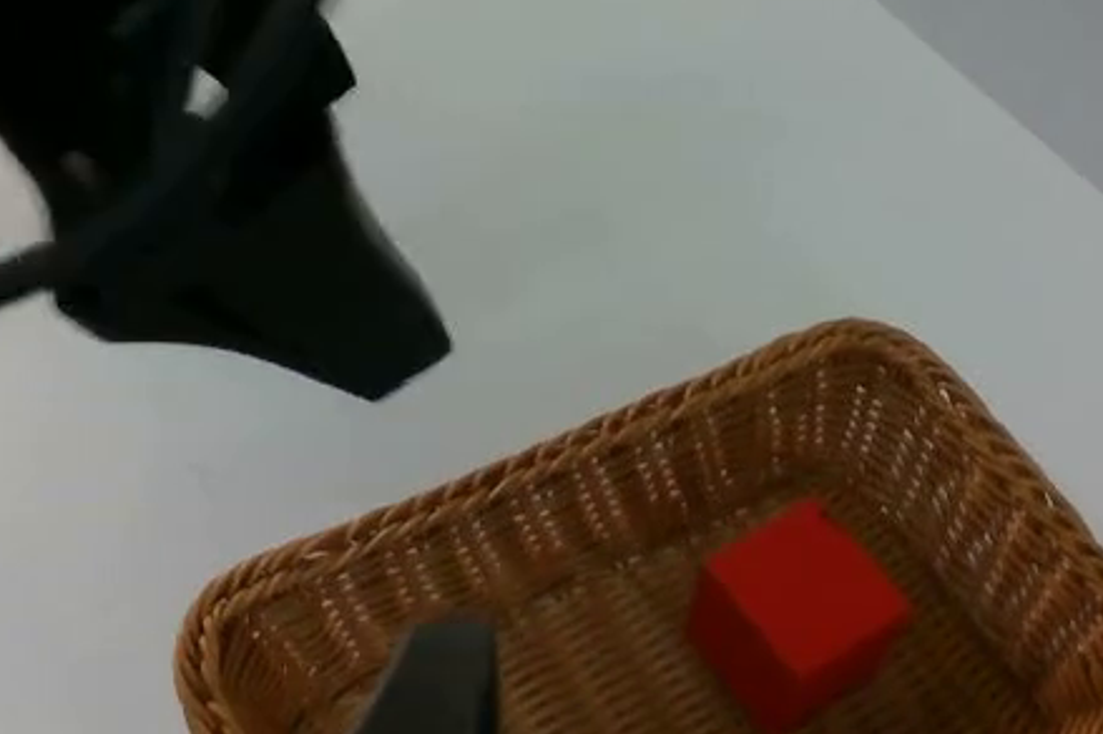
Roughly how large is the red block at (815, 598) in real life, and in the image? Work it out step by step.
Real size ≈ 6.6 cm
Endpoints: (718, 673), (870, 557)
Apparent size = √((870 − 718)² + (673 − 557)²) = 191 px
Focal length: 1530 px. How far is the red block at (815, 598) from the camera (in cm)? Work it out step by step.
Depth = focal length × real size ÷ apparent size = 1530 × 6.6 ÷ 191 = 52.9 cm
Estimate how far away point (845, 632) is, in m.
0.482
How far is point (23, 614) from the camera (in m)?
0.545
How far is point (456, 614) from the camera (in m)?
0.533
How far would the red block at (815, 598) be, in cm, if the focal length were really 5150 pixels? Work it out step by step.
Depth = focal length × real size ÷ apparent size = 5150 × 6.6 ÷ 191 = 178.0 cm
